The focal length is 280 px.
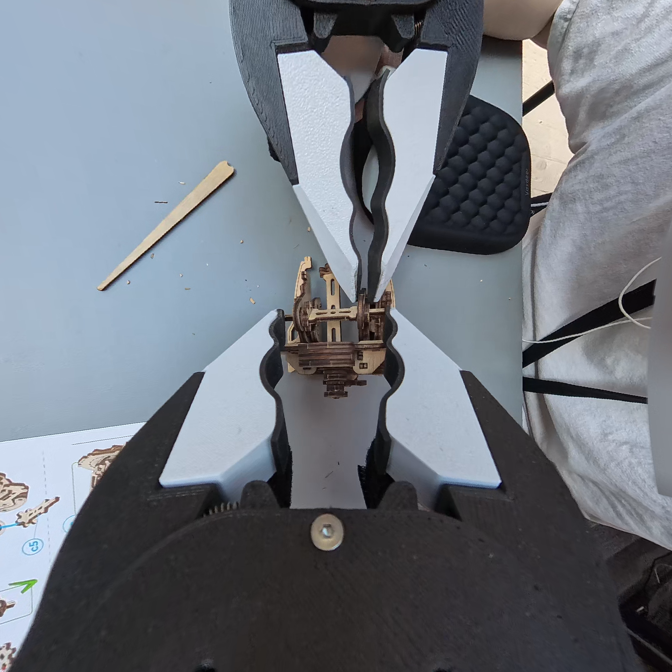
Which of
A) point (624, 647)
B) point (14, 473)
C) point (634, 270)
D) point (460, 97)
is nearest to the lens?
point (624, 647)

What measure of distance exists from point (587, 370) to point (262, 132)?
1.068ft

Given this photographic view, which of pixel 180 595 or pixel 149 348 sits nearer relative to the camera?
pixel 180 595

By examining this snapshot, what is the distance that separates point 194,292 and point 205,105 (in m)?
0.114

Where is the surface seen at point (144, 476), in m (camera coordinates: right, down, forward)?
(-0.043, 0.031, 0.063)

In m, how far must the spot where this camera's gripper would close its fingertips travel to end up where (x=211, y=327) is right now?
0.081

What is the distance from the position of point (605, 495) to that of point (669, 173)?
0.258 metres

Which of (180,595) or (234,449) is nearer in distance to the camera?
(180,595)

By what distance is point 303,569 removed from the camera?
0.150 feet

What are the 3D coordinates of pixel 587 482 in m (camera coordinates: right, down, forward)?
(0.229, 0.133, 0.257)

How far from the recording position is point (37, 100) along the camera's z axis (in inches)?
5.56

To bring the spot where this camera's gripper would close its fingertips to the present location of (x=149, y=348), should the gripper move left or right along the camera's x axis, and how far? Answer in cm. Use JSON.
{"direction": "left", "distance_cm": 10.7}

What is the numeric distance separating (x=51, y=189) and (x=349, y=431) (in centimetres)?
22.7

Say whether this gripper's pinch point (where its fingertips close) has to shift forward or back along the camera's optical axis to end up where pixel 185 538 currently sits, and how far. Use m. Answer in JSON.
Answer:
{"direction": "back", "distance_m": 0.103}

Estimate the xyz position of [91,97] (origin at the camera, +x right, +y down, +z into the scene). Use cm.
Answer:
(-13.0, -12.7, 15.0)

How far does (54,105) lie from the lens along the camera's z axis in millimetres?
144

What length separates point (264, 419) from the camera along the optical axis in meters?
0.076

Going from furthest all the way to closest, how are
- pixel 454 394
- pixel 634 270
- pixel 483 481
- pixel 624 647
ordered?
pixel 634 270, pixel 454 394, pixel 483 481, pixel 624 647

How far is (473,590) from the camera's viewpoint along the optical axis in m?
0.043

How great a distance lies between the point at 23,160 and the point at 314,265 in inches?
6.18

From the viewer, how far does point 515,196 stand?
0.258m

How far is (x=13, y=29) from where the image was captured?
0.137 meters

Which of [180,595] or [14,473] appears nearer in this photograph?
[180,595]

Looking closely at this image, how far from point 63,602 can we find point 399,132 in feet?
0.524

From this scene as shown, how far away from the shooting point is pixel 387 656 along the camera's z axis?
0.038m

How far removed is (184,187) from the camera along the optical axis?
0.168 metres

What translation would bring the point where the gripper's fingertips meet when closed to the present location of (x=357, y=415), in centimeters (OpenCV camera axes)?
(1.8, 7.6, 6.6)
